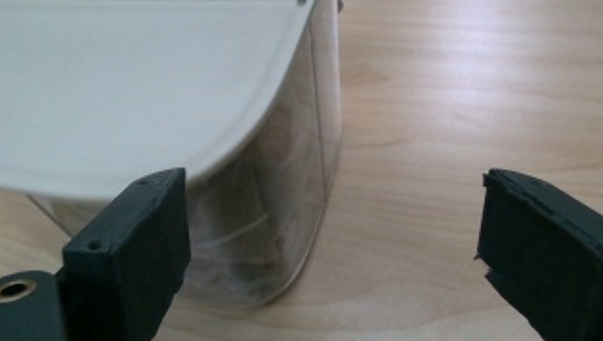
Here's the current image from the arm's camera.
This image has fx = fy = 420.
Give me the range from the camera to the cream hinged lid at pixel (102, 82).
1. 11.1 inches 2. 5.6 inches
2. 5.6 inches
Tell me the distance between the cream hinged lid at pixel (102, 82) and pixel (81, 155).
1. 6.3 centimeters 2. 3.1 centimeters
2. 3.1 centimeters
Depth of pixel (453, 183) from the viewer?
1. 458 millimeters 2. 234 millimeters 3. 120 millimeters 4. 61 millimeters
2. 234 millimeters
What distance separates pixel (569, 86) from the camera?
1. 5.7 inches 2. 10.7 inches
2. 10.7 inches
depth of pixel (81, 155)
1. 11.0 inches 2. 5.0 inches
2. 5.0 inches
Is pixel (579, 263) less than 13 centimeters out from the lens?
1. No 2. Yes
2. Yes
